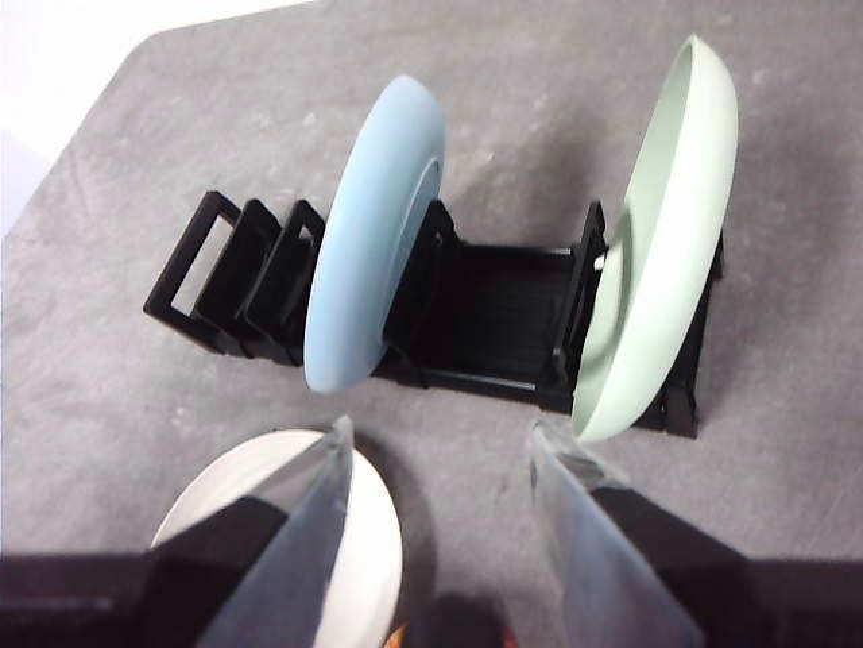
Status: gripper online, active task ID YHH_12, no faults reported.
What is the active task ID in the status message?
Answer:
The active task ID is YHH_12.
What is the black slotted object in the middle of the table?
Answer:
A dish rack
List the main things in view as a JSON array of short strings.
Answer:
["black dish rack", "light blue plate", "pale green plate", "white dish", "gripper fingers", "grey table"]
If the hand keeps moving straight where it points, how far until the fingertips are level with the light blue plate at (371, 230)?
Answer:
Approximately 171 mm.
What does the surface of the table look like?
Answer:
Mottled grey, like concrete
